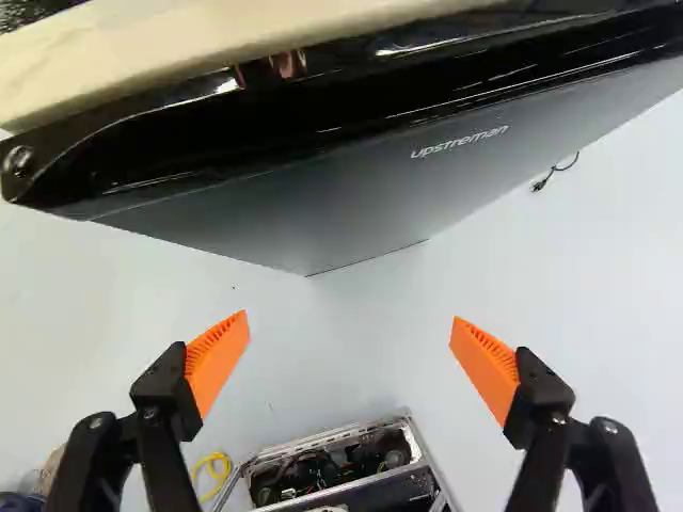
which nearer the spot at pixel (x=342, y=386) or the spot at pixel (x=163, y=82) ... spot at pixel (x=163, y=82)
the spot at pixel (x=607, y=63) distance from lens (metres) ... 0.15
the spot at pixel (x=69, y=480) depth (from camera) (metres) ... 0.08
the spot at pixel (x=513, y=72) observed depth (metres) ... 0.14
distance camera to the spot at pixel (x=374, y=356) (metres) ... 0.88
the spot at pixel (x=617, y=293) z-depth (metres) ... 0.94
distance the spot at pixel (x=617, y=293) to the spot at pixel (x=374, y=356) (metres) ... 0.94
